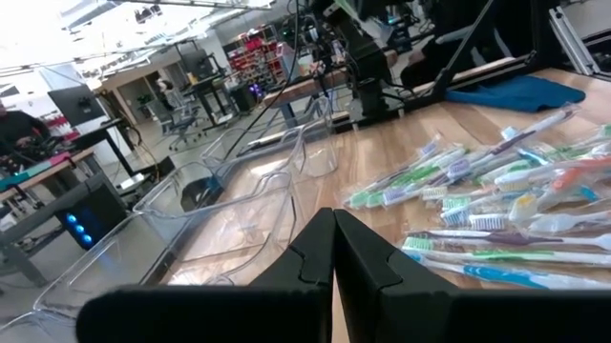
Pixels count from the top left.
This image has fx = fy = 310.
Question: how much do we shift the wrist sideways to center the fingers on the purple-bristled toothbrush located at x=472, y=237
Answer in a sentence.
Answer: Relative to the jaws, the side-to-side position of the purple-bristled toothbrush located at x=472, y=237 is 6.0 inches right.

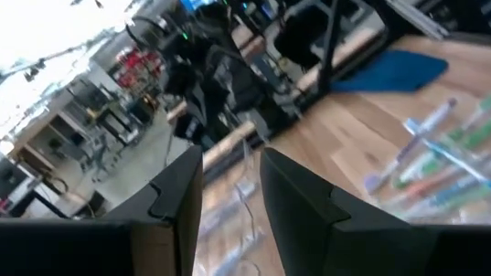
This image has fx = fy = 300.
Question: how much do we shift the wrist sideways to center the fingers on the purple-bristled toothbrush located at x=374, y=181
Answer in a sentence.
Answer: Relative to the jaws, the side-to-side position of the purple-bristled toothbrush located at x=374, y=181 is 9.8 inches right.

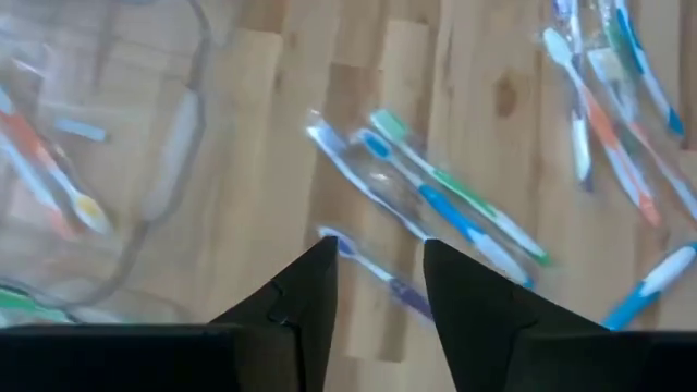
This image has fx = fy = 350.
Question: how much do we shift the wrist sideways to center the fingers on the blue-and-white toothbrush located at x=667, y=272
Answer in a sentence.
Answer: Relative to the jaws, the side-to-side position of the blue-and-white toothbrush located at x=667, y=272 is 9.8 inches right.

